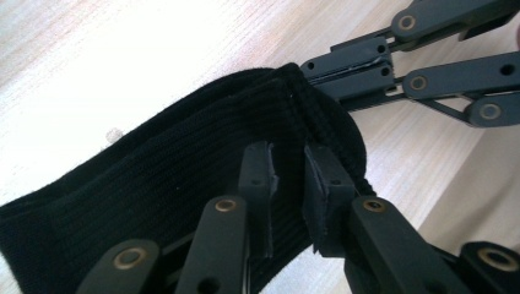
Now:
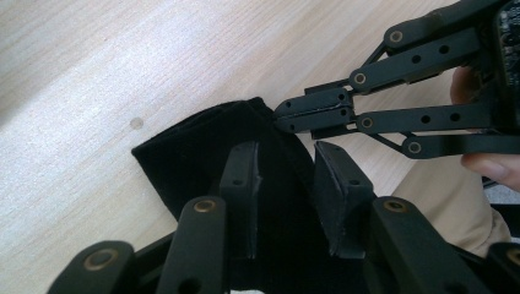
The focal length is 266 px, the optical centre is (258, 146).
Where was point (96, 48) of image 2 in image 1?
[55, 43]
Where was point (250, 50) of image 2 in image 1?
[254, 35]
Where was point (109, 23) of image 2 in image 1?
[71, 11]
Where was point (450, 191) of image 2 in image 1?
[500, 190]
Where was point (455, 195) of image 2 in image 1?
[506, 194]
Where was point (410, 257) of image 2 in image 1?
on the gripper
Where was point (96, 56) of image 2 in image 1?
[56, 54]
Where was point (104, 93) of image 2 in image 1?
[70, 101]
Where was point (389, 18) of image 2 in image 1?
out of view
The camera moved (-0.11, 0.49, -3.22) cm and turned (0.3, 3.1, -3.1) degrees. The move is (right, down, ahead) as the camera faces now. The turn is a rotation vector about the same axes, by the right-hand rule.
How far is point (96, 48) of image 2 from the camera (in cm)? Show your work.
In image 1: (55, 43)
Lens distortion: small
With the camera's turn undone = (55, 43) rotated by (-0.3, -3.1, 3.1) degrees = (38, 28)
Parallax in x = 38 − 96 = -58 px
Pixels from centre = 38 − 258 = -220 px
Depth = (focal length × move right − pixels from centre × move ahead) ÷ parallax = (266 × (-0.11) − (-220) × (-3.22)) ÷ (-58) = (-29.26 − 708.4) ÷ (-58) = -737.66 ÷ (-58) = 12.7 cm
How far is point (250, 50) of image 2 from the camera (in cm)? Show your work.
In image 1: (254, 35)
Lens distortion: small
With the camera's turn undone = (254, 35) rotated by (-0.3, -3.1, 3.1) degrees = (246, 36)
Parallax in y = 36 − 50 = -14 px
Pixels from centre = 36 − 146 = -110 px
Depth = (focal length × move down − pixels from centre × move ahead) ÷ parallax = (266 × 0.49 − (-110) × (-3.22)) ÷ (-14) = (130.34 − 354.2) ÷ (-14) = -223.86 ÷ (-14) = 16.0 cm
